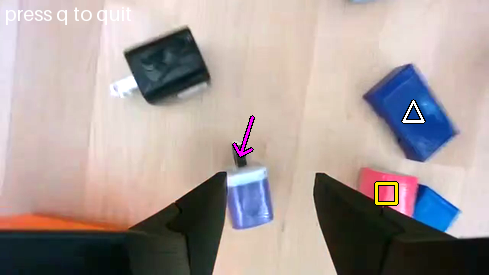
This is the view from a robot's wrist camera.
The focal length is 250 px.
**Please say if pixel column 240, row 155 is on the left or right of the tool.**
left

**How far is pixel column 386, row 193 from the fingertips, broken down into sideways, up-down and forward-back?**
right 3.2 inches / down 1.3 inches / forward 1.7 inches

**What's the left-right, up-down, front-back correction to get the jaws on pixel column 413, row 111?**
right 4.1 inches / up 0.6 inches / forward 2.8 inches

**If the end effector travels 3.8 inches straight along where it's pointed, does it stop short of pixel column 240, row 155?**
no

